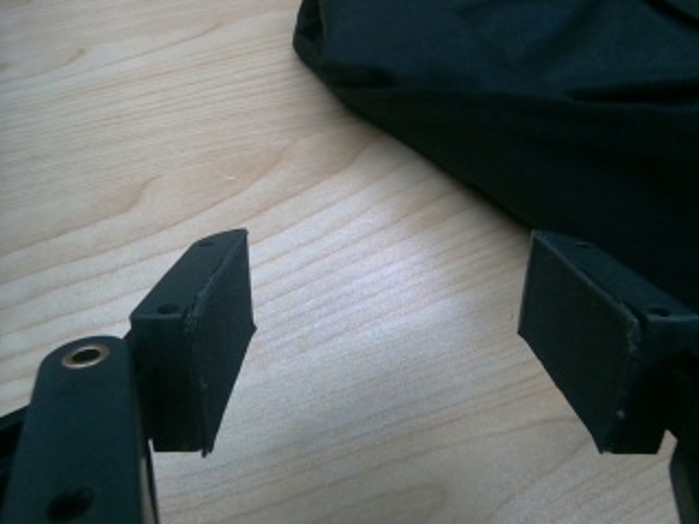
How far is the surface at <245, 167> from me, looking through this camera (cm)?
18.2 cm
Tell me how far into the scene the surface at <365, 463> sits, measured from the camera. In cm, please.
12.2 cm
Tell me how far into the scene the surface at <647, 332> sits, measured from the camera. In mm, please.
66 mm
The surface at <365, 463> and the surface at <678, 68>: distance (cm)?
20.5 cm
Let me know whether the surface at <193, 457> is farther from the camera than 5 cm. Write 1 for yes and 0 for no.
1
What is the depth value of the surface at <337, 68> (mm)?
180 mm
